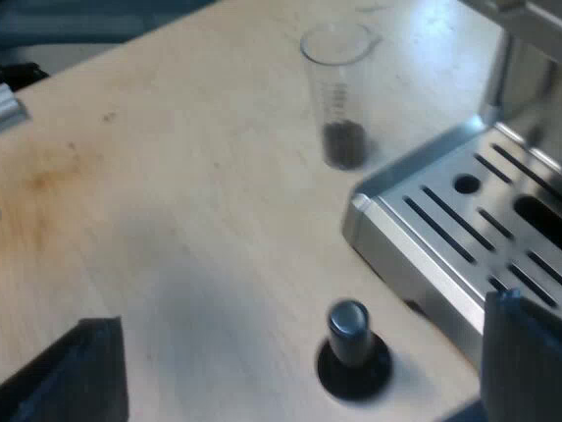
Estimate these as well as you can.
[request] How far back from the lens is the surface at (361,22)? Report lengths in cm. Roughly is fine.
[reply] That's 64 cm.
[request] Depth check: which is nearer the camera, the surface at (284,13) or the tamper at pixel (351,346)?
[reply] The tamper at pixel (351,346) is in front.
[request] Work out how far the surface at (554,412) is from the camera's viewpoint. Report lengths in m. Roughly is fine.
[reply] I'd estimate 0.08 m.
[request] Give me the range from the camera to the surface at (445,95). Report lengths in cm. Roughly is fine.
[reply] Maybe 55 cm.
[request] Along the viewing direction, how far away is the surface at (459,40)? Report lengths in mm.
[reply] I'd estimate 595 mm.
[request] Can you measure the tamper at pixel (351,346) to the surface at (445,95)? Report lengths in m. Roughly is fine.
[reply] roughly 0.29 m
